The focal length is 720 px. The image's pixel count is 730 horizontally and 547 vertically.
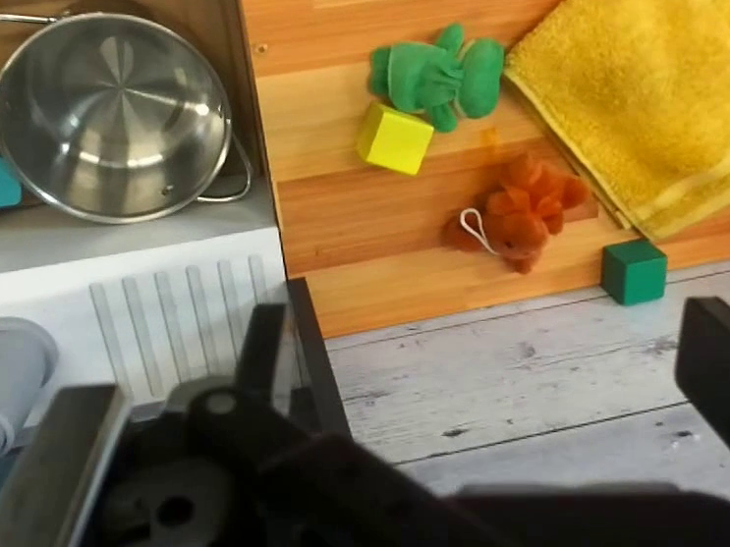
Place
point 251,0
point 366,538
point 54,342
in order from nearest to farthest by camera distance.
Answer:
point 366,538, point 251,0, point 54,342

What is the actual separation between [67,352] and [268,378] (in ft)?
1.124

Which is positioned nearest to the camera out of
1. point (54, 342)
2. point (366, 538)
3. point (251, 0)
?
point (366, 538)

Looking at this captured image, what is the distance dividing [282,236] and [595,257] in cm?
20.3

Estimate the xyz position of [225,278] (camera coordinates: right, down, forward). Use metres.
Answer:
(-0.082, 0.003, 0.426)

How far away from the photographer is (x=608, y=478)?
343 mm

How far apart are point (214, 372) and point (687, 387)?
1.114 feet

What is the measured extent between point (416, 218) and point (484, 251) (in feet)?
0.166

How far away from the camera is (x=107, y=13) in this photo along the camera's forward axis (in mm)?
406

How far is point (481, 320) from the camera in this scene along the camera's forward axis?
1.508 feet

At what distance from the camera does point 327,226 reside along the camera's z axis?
0.423 m

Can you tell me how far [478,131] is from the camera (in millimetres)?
415

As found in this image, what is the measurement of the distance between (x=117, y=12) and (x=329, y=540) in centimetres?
39.2

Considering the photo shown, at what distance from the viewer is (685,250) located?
0.476 m

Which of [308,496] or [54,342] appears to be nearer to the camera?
[308,496]

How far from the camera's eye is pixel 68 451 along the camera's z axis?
3.96 inches

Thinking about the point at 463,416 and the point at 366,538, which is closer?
the point at 366,538

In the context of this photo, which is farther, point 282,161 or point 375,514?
point 282,161

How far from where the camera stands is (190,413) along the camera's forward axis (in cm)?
11.2

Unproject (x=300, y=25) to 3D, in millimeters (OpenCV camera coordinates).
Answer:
(-34, -130, 372)

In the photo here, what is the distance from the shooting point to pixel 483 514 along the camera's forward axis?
8.6 cm

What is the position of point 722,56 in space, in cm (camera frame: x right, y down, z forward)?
(20.1, -12.2, 40.1)

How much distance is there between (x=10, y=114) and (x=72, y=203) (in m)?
0.060
